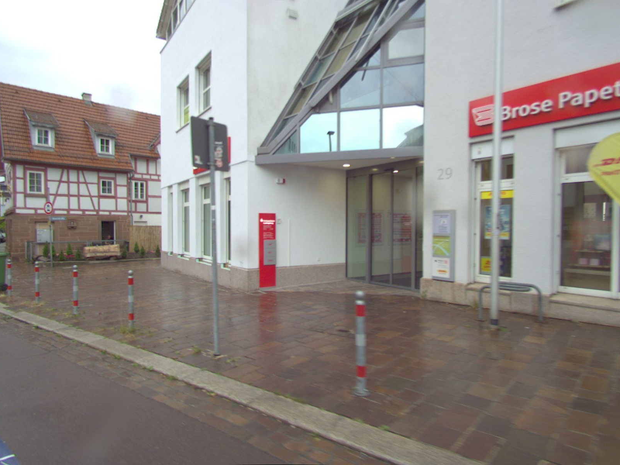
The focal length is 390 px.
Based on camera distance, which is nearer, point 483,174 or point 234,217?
point 483,174

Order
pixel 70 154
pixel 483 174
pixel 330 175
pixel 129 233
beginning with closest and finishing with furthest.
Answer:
pixel 483 174, pixel 330 175, pixel 70 154, pixel 129 233

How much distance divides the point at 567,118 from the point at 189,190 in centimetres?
1142

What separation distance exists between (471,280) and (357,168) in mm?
4403

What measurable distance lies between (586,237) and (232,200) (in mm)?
7359

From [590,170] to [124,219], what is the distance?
80.5ft

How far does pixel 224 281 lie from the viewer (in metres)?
10.4

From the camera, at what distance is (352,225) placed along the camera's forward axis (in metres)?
11.2

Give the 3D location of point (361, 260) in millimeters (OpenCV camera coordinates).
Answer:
(1458, 774, 11190)

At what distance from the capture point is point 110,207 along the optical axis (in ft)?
78.4

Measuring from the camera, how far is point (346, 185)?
11.1m

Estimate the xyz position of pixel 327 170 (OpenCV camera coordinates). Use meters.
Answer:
(0.47, -1.64, 10.63)

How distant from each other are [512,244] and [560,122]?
229 cm

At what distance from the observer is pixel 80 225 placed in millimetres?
22612

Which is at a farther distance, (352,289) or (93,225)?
(93,225)

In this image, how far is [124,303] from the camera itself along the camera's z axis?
24507mm

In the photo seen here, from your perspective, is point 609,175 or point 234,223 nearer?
point 609,175

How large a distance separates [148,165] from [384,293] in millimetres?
23091

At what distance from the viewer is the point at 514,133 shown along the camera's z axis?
22.9 ft

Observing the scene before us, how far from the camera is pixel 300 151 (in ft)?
30.2

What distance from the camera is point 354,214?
11.2 m

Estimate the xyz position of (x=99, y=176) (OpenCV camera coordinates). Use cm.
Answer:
(-1324, -341, 2338)

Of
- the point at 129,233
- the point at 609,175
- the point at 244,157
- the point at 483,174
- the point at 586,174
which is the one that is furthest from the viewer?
the point at 129,233
